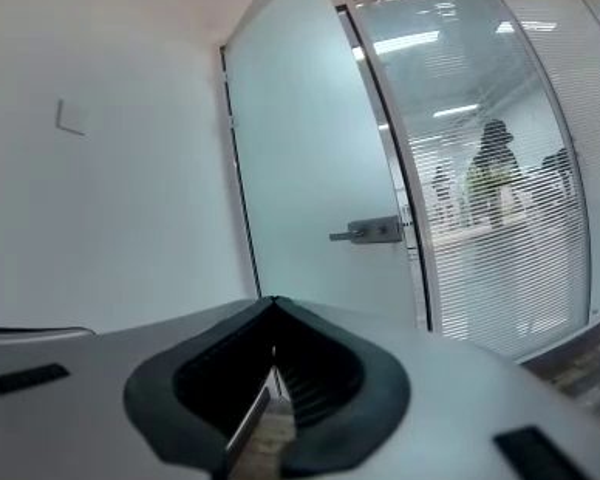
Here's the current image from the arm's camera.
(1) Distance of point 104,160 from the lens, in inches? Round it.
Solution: approx. 20 inches
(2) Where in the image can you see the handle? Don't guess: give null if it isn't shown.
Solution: 370,234
